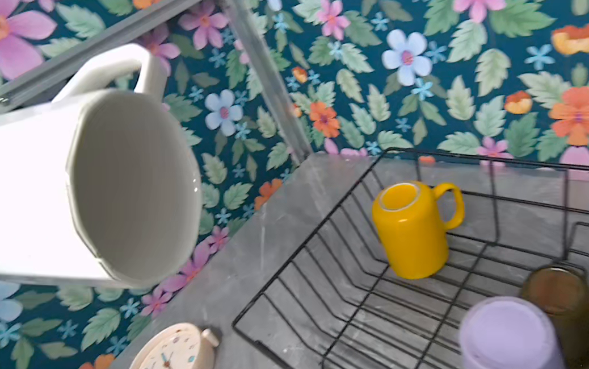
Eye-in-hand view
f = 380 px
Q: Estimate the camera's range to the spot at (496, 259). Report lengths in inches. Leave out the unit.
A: 18.4
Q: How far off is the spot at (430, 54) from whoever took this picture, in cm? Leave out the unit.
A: 61.5
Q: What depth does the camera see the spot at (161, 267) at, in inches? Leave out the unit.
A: 7.4
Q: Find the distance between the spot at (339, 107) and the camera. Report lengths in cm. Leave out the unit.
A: 82.1
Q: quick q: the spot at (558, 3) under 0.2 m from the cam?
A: nope
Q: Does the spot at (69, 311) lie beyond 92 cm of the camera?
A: nope
